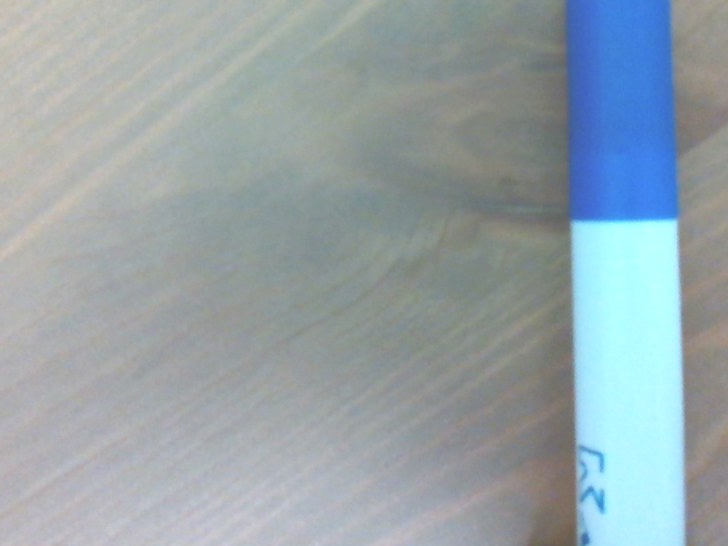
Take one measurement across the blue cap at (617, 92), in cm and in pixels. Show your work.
Actual size ~ 1.4 cm
Edges: (569, 93), (673, 91)
Apparent size = sqrt((673 - 569)**2 + (93 - 91)**2) = 104 px
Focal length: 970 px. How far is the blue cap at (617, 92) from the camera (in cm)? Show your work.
Distance = focal length * actual size / apparent size = 970 * 1.4 / 104 = 13.1 cm
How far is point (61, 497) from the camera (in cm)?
15.2
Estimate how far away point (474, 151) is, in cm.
15.1
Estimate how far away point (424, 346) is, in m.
0.15
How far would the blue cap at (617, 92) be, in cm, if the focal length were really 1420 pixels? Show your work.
Distance = focal length * actual size / apparent size = 1420 * 1.4 / 104 = 19.1 cm
